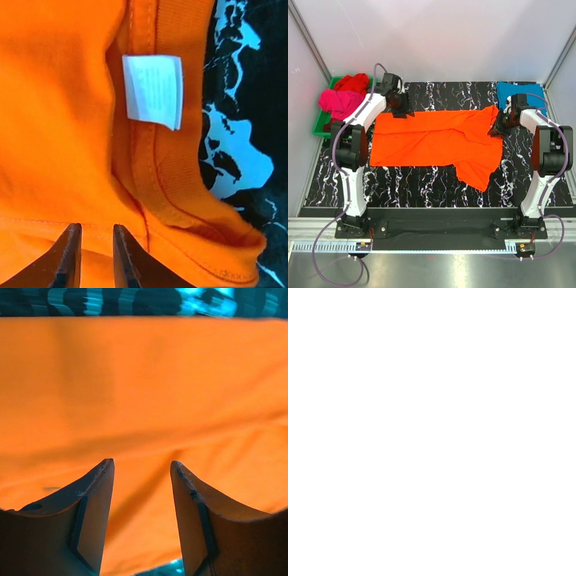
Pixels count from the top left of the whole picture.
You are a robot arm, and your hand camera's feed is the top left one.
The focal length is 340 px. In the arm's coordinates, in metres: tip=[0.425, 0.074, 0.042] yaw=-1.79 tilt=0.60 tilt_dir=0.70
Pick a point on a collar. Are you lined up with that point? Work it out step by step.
Collar: pixel (165, 174)
Where the gripper would land, going straight down: (113, 211)
Gap right in the image: about 0.023 m
Gap up in the image: about 0.025 m
Image right, in the arm's axes = (cos(yaw), sin(yaw)) = (cos(-1.79), sin(-1.79)) = (-0.217, -0.976)
Image up, in the arm's axes = (-sin(yaw), cos(yaw)) = (0.976, -0.217)
Move = gap right * image right + gap up * image up = 0.023 * (-0.217, -0.976) + 0.025 * (0.976, -0.217) = (0.019, -0.028) m
New position = tip + move = (0.425, 0.074) + (0.019, -0.028) = (0.444, 0.046) m
Distance to move = sqrt(0.019^2 + (-0.028)^2) = 0.034 m
Lined up (within 0.02 m)? 0.034 >= 0.02, so no
